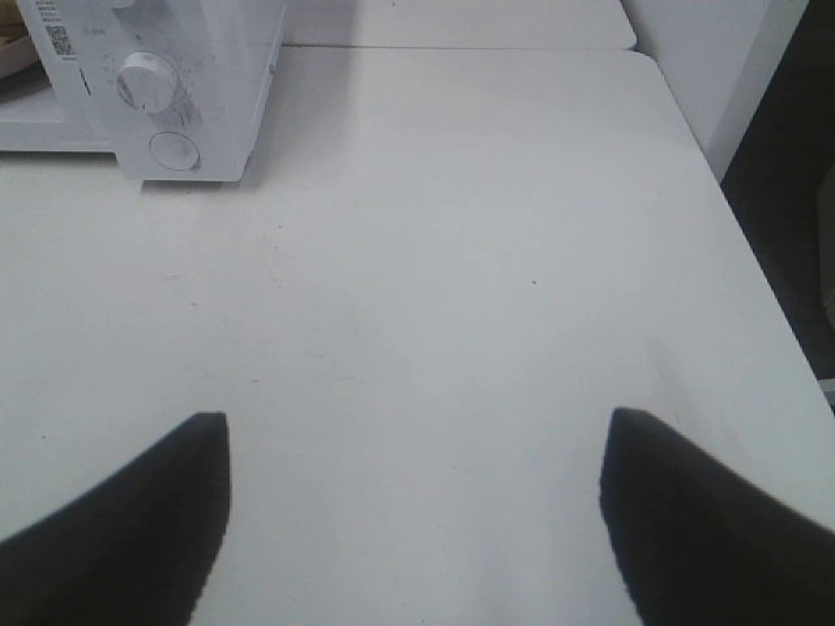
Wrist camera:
The approach-axis offset between the TCP and the small round button at (175, 150) is 40.6 centimetres.
For a straight-on approach to the microwave at (158, 84), shift the end effector 16.6 centimetres to the left and 4.3 centimetres up.
Measured sideways from the fingers, the position of the small round button at (175, 150) is 17.6 centimetres to the left.
The approach-axis offset between the TCP and the microwave at (158, 84) is 36.1 centimetres.
